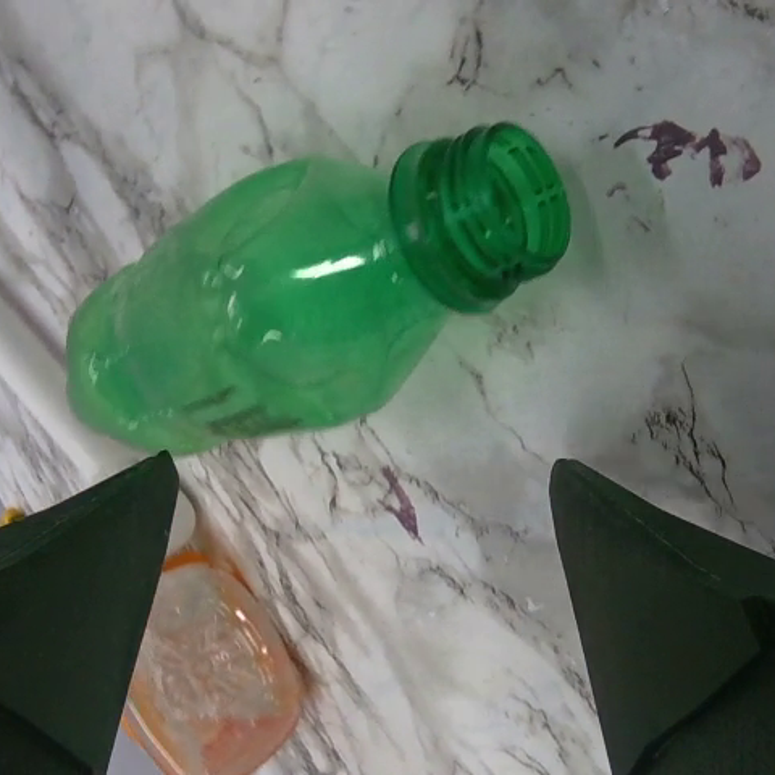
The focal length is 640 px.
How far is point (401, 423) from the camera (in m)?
0.193
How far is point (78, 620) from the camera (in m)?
0.104
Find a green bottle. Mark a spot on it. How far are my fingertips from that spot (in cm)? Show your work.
Where the fingertips would meet: pixel (362, 475), depth ≈ 14.9 cm
Green bottle: pixel (286, 307), depth ≈ 12.3 cm
Forward = object depth - fingertip depth = 12.3 - 14.9 = -2.6 cm
Right of the fingertips ≈ -1.4 cm
Down from the fingertips ≈ -3.6 cm
Distance = √(forward² + right² + down²) = √((-2.6)² + (-1.4)² + (-3.6)²) = 4.7 cm
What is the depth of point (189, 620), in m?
0.286
